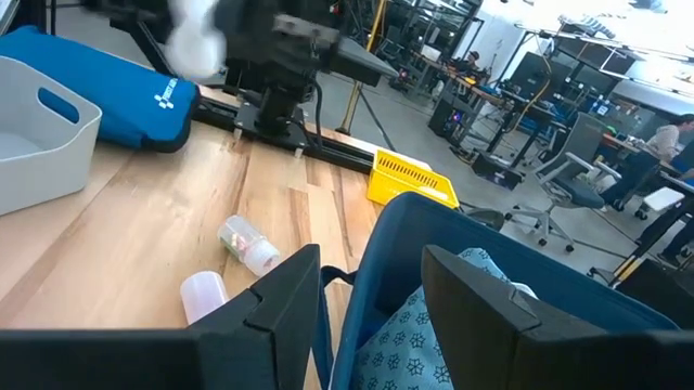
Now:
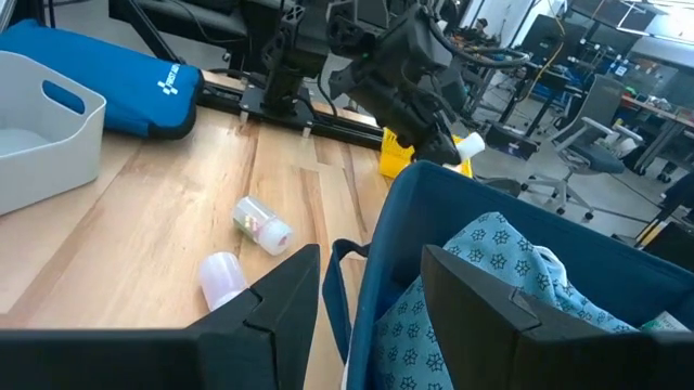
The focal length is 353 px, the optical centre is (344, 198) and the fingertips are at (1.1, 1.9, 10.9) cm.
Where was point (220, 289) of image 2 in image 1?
[203, 308]
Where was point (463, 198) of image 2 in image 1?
[447, 230]
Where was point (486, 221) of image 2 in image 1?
[469, 256]
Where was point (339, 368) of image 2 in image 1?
out of view
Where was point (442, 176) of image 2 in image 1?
[428, 207]
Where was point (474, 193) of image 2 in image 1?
[458, 225]
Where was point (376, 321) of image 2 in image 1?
[358, 349]
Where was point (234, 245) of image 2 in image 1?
[219, 264]
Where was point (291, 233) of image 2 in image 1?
[277, 255]
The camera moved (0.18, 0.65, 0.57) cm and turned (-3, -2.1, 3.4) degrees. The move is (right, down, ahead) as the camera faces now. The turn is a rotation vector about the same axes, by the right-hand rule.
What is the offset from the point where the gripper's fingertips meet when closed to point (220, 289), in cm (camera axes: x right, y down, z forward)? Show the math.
In image 1: (203, 308)
Lens distortion: small
With the camera's turn undone = (203, 308) rotated by (3, 2.1, -3.4) degrees = (226, 294)
Disparity in x = 226 - 220 = 6 px, too small to triangulate
Depth ~ 26.7 cm
Right of the camera = (x - centre x) * depth / focal length = (220 - 344) * 26.7 / 353 = -9.4 cm
Down from the camera = (y - centre y) * depth / focal length = (289 - 198) * 26.7 / 353 = 6.9 cm
Offset = (right, down, depth) - fingertips = (-9.4, 6.9, 26.7) - (1.1, 1.9, 10.9) = (-10.5, 5.0, 15.8) cm
Is that point where the fingertips would close? no
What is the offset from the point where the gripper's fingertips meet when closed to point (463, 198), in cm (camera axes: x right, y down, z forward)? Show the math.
In image 1: (447, 230)
Lens distortion: small
With the camera's turn undone = (447, 230) rotated by (3, 2.1, -3.4) degrees = (462, 205)
Disparity in y = 205 - 198 = 7 px, too small to triangulate
Depth ~ 32.5 cm
Right of the camera = (x - centre x) * depth / focal length = (463 - 344) * 32.5 / 353 = 11.0 cm
Down from the camera = (y - centre y) * depth / focal length = (198 - 198) * 32.5 / 353 = 0.0 cm
Offset = (right, down, depth) - fingertips = (11.0, 0.0, 32.5) - (1.1, 1.9, 10.9) = (9.9, -1.9, 21.6) cm
Is that point where the fingertips would close? no
